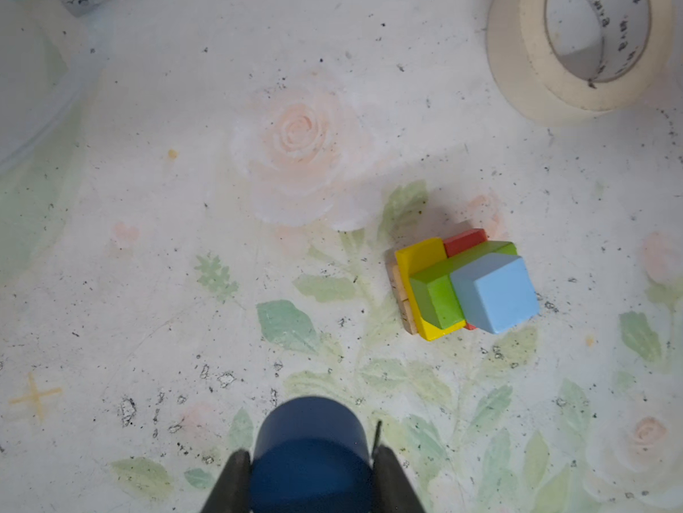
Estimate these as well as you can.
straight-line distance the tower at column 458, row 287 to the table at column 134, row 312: 211 mm
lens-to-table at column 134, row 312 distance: 253 mm
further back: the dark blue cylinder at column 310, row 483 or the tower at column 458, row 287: the tower
